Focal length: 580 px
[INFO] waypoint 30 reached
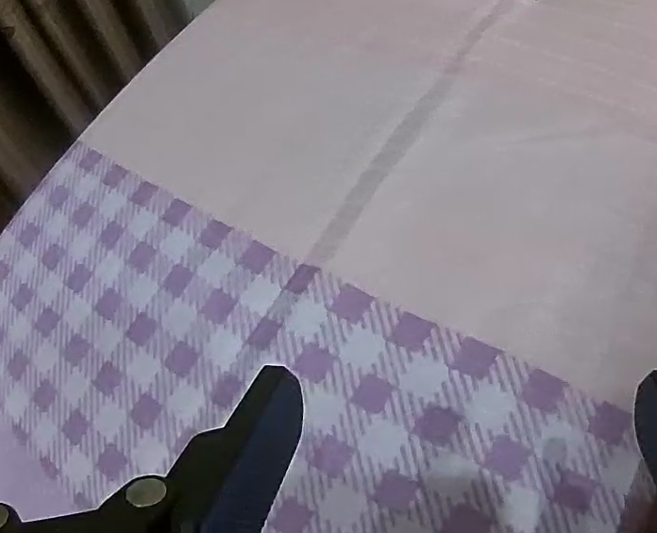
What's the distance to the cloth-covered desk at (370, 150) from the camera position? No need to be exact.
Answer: Approx. 252 mm
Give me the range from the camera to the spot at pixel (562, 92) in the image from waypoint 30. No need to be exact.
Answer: Approx. 243 mm
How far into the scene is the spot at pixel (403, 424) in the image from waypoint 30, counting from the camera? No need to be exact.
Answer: Approx. 189 mm
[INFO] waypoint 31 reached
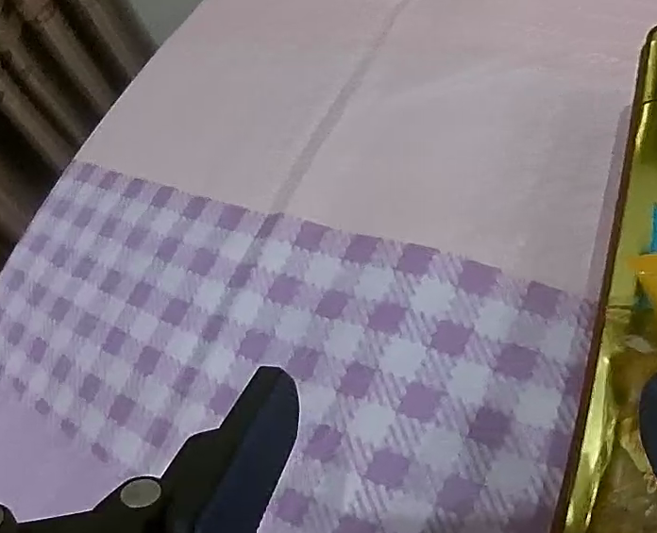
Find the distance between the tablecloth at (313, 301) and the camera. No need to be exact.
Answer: Approx. 237 mm
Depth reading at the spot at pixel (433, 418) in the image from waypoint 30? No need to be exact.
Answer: Approx. 187 mm
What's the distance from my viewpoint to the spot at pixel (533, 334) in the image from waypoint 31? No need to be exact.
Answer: Approx. 199 mm
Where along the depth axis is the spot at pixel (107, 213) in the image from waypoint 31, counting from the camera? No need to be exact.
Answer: Approx. 314 mm
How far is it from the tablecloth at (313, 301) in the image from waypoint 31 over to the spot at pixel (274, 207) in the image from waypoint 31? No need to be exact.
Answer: Approx. 57 mm
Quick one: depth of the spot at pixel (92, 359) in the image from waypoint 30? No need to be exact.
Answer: Approx. 237 mm
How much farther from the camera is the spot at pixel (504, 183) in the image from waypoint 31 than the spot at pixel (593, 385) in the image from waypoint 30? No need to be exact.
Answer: 56 mm
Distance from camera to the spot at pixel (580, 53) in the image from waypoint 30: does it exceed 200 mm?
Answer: Yes
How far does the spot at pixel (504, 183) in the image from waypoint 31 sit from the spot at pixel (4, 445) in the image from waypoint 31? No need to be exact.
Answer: Approx. 282 mm
